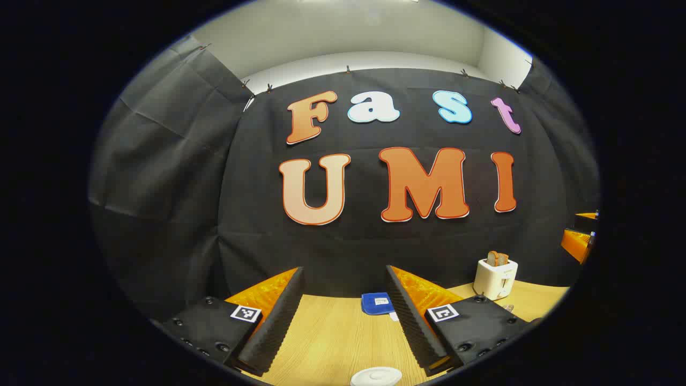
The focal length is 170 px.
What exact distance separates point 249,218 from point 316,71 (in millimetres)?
1059

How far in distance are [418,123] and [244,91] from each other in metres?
1.031

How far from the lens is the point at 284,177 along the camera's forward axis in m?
0.715

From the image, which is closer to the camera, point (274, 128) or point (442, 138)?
point (442, 138)

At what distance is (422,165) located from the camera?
619 millimetres

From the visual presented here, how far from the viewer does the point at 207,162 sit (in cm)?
56.0

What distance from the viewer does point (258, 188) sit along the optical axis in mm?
716

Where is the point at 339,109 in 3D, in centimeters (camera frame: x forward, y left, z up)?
(73.2, 1.8, 47.9)

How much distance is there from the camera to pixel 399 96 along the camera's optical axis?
69.8 cm

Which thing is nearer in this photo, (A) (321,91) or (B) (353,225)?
(B) (353,225)

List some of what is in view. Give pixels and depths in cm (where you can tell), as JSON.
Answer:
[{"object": "white toaster", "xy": [496, 277]}, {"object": "white round teacup lid", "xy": [376, 376]}, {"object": "folded blue cloth", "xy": [377, 303], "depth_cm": 53.4}]

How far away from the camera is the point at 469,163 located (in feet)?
1.860

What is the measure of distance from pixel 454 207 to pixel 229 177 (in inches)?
38.29

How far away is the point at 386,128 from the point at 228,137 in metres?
0.776

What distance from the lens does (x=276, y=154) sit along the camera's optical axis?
750 millimetres

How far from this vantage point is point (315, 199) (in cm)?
68.8

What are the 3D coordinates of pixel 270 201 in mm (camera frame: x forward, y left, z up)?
(706, 320, -22)
